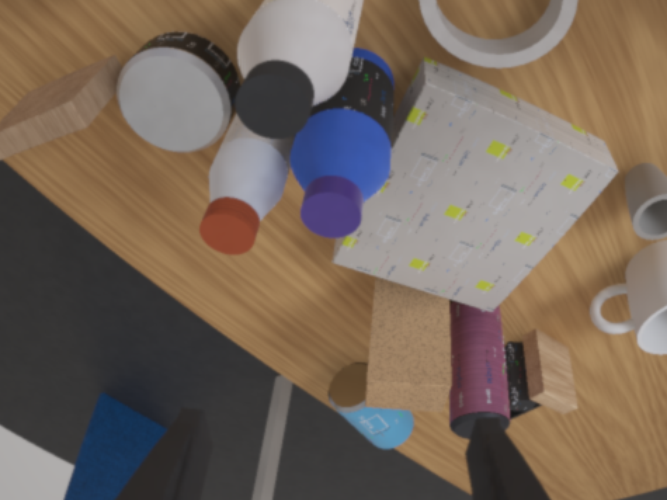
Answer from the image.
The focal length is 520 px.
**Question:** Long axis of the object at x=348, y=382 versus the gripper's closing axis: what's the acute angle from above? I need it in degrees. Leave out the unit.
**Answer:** 62

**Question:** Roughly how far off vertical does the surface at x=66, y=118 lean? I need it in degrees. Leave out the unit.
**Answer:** 90

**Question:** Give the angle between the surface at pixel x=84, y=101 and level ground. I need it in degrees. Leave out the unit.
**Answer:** 90

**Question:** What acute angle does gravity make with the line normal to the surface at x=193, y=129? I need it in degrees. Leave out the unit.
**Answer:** 0

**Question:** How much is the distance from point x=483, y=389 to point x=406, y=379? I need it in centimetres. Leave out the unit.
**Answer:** 8

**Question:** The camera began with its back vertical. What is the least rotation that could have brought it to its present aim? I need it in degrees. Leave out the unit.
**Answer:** 43

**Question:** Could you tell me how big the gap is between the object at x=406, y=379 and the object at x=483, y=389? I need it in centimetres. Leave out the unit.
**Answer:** 1

